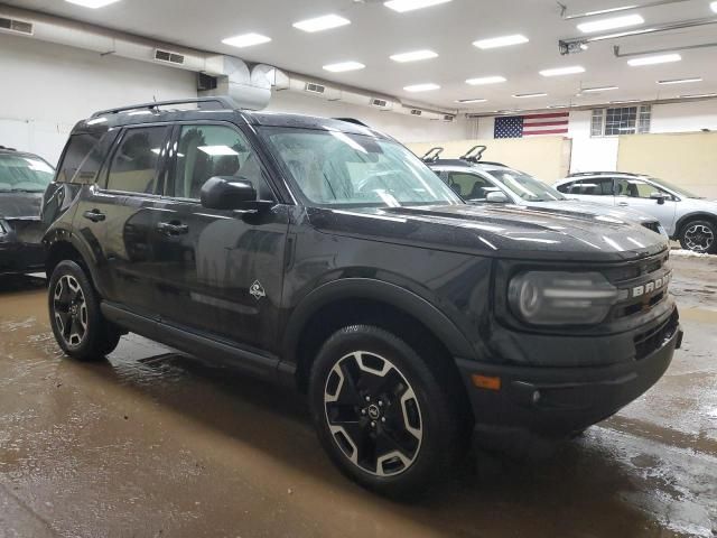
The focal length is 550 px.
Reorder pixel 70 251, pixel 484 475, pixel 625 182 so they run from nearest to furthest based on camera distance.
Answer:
pixel 484 475 → pixel 70 251 → pixel 625 182

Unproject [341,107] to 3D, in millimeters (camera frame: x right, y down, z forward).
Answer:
(-631, -5880, 19969)

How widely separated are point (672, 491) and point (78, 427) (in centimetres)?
301

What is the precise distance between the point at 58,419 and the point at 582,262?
2.88 metres

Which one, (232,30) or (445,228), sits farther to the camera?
(232,30)

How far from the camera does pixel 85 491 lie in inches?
94.4

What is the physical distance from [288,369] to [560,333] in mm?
1249

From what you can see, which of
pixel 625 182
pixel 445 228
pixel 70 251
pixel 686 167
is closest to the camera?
pixel 445 228

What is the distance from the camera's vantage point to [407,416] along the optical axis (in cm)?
221

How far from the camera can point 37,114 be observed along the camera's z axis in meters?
11.9

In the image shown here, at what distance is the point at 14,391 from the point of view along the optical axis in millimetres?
3504

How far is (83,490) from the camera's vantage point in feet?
7.89

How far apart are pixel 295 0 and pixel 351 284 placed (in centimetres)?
914

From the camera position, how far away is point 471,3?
32.8 feet

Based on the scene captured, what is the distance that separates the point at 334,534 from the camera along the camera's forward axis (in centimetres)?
214

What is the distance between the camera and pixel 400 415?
88.0 inches

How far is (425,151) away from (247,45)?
7425 mm

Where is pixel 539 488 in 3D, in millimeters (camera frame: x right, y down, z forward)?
(827, 1001, 2512)

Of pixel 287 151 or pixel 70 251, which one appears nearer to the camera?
pixel 287 151

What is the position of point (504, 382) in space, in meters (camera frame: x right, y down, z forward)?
(0.52, 0.40, 1.95)

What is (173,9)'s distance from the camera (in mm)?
10484

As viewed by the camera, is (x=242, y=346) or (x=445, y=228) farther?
(x=242, y=346)

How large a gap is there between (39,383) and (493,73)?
50.4 ft
